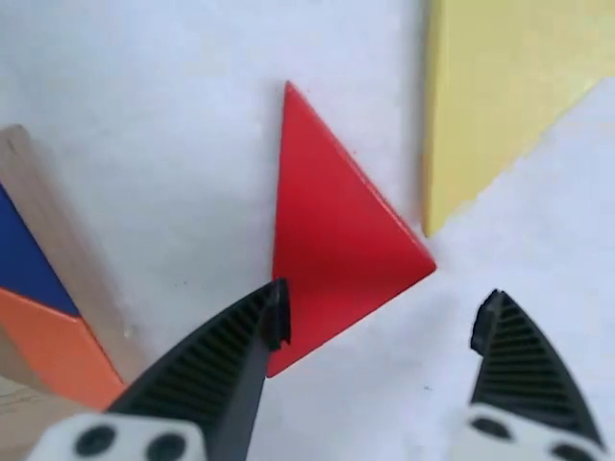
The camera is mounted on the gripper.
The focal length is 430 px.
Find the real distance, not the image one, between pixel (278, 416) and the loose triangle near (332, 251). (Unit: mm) 78
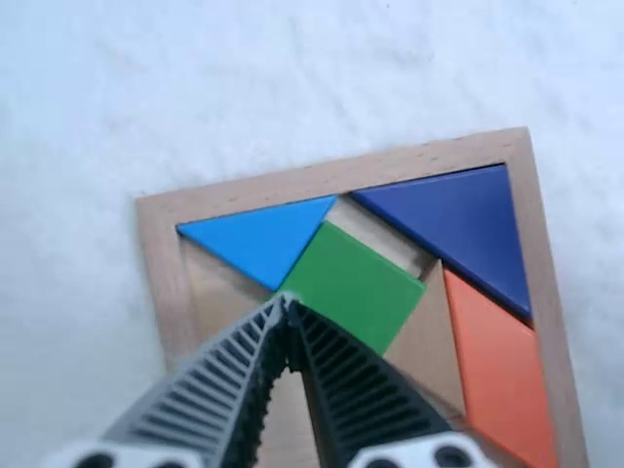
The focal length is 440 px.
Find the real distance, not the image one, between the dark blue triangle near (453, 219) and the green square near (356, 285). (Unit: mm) 36
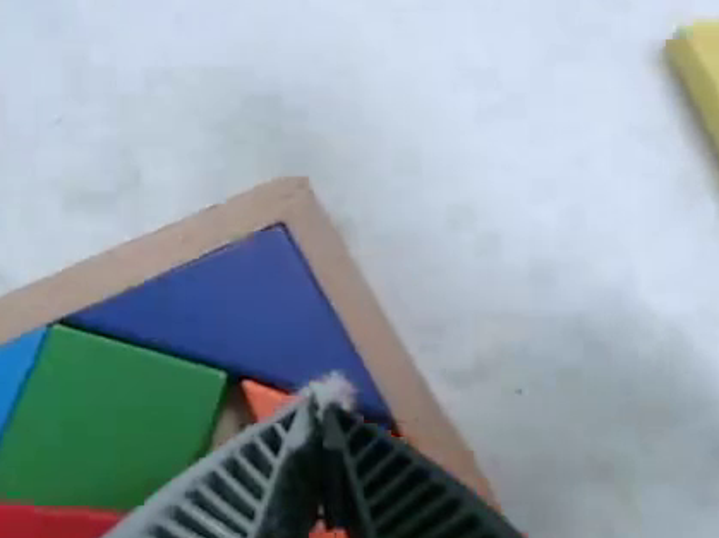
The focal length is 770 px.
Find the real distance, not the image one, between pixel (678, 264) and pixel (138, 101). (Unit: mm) 135
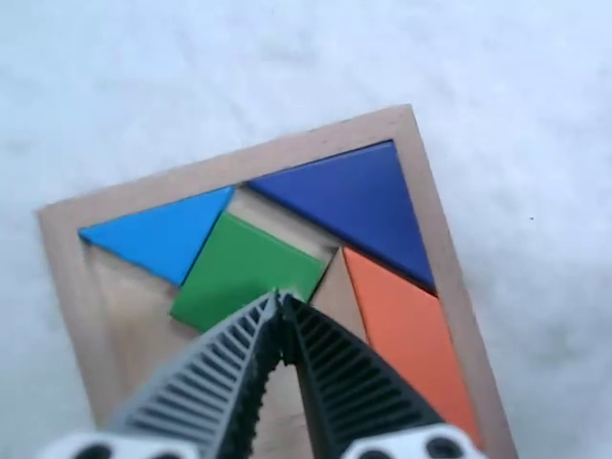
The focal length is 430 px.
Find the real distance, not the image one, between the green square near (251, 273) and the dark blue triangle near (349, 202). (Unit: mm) 38
